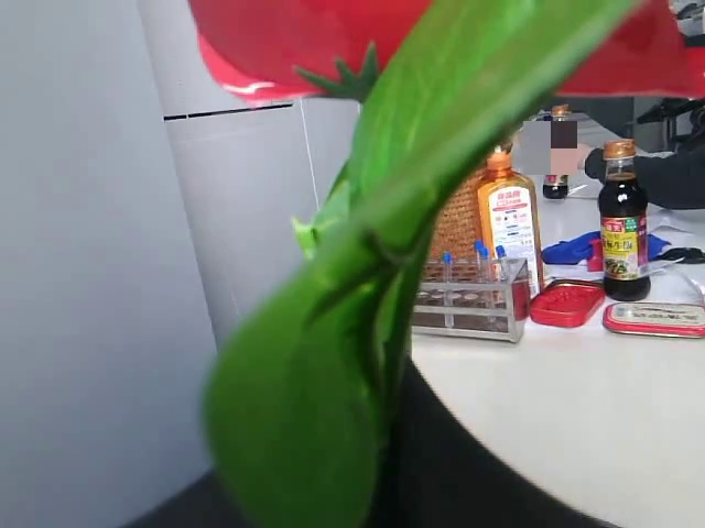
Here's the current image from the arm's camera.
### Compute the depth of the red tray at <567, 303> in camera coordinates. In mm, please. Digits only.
812

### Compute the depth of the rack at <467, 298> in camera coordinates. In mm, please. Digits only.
782

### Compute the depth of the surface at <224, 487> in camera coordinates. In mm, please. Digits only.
66

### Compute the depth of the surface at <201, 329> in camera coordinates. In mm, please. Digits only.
1049

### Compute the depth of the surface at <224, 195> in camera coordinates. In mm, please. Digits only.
1277

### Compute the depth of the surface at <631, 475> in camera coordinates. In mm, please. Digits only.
487

